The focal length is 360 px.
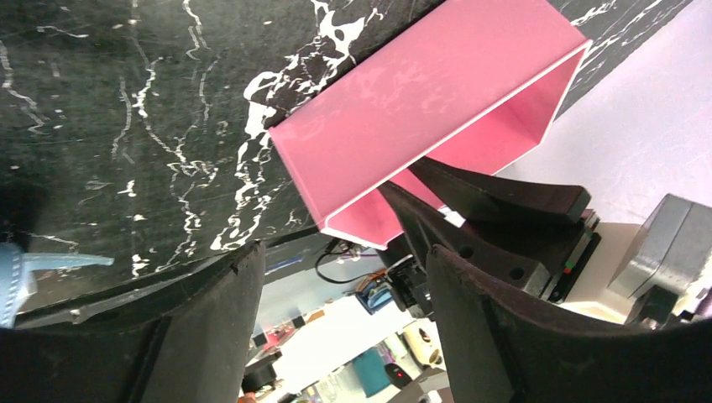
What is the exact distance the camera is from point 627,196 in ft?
1.779

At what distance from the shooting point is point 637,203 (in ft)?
1.752

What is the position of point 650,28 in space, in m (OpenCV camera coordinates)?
(0.365, -0.214, 0.436)

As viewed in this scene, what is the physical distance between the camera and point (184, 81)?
166 millimetres

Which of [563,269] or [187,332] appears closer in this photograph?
[187,332]

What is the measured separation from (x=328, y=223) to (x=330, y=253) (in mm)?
341

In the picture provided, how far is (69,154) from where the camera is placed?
0.551 feet

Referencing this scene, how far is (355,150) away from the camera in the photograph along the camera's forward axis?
0.201 metres

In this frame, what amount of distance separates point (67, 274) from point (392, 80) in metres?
0.256

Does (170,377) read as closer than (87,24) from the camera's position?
Yes

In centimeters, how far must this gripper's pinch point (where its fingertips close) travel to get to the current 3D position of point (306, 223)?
25.7

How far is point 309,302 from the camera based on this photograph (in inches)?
32.71

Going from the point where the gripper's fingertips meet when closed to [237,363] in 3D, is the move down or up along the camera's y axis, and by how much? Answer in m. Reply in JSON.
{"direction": "down", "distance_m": 0.032}

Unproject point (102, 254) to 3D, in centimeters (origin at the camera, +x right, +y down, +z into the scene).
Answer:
(-17.3, 3.5, 25.1)

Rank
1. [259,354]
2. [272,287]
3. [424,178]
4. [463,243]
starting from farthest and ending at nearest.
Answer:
[259,354]
[272,287]
[424,178]
[463,243]

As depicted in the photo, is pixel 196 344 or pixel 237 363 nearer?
pixel 196 344

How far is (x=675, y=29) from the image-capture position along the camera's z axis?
1.512ft

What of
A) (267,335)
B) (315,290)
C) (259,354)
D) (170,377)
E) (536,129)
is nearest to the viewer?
(170,377)

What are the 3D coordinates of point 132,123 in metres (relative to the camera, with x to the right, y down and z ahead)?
(-0.103, -0.039, 0.171)

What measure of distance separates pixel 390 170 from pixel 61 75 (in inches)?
5.74

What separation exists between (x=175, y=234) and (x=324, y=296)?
610 mm

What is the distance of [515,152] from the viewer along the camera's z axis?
0.300 meters

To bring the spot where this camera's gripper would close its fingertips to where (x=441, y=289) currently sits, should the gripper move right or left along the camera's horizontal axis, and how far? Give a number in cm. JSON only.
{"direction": "right", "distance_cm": 3.3}

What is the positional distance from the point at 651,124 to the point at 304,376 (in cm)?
224.9

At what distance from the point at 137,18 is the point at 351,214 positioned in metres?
0.161

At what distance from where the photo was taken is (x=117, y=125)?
16.7cm

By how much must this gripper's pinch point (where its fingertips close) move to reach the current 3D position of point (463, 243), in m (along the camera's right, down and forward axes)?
(0.071, 0.005, 0.071)
